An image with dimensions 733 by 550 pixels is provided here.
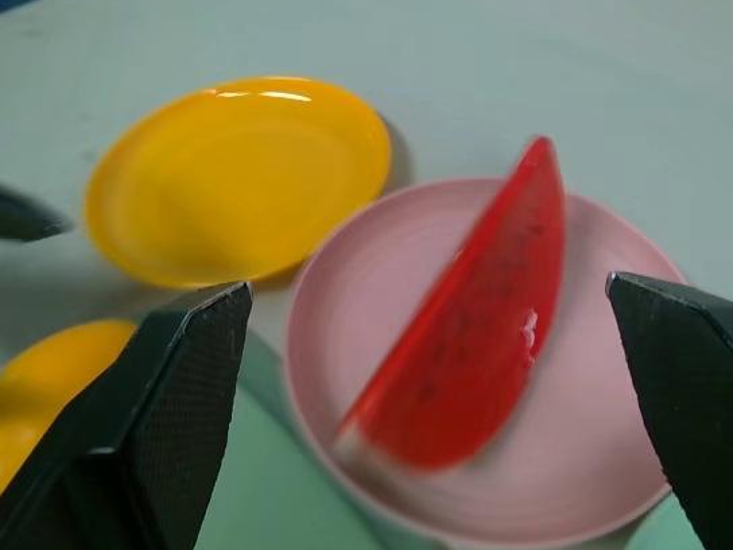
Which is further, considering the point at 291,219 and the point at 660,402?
the point at 291,219

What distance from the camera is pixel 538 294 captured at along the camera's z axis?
231 millimetres

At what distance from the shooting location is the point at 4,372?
0.228 metres

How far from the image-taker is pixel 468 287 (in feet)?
0.637

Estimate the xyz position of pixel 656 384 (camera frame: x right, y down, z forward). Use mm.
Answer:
(47, 18, 85)

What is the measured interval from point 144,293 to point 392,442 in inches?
7.62

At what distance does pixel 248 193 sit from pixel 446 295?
0.664ft

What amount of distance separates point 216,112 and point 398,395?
301 millimetres

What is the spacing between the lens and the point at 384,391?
170 millimetres

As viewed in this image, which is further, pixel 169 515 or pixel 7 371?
pixel 7 371

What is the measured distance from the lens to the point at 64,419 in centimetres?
6.3

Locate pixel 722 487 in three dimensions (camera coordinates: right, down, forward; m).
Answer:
(0.047, 0.028, 0.069)

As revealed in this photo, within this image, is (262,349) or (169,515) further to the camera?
(262,349)

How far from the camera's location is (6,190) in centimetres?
22.6

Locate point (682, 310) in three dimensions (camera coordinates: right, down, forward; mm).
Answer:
(47, 5, 78)

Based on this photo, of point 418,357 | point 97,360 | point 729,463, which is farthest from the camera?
point 97,360

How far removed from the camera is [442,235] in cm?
30.2

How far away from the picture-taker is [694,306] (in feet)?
0.248

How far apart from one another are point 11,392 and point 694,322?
0.242 meters

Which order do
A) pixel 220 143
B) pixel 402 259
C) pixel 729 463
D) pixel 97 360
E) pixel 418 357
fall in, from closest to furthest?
pixel 729 463, pixel 418 357, pixel 97 360, pixel 402 259, pixel 220 143

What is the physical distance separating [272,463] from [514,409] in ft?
0.361

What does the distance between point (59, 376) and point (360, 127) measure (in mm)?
234

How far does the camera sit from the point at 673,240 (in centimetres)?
28.0
